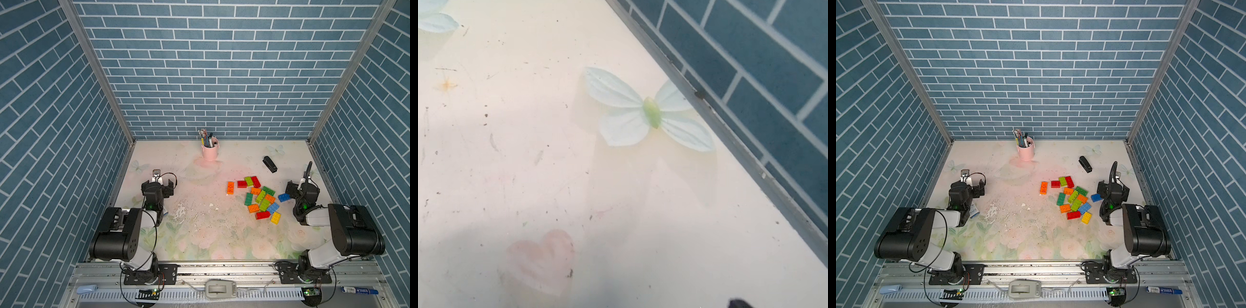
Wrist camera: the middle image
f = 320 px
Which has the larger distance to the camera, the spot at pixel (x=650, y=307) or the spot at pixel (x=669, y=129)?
the spot at pixel (x=669, y=129)

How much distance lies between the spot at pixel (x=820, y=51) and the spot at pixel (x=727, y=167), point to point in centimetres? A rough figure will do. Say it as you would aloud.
ten centimetres

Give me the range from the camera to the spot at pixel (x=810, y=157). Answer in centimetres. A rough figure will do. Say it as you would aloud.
twenty-eight centimetres

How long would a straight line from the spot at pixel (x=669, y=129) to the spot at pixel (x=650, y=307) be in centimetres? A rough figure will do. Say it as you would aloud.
thirteen centimetres

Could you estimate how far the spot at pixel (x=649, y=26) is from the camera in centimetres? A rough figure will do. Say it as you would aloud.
forty-two centimetres

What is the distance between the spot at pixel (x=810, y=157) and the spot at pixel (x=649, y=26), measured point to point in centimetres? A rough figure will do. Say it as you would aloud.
twenty-three centimetres

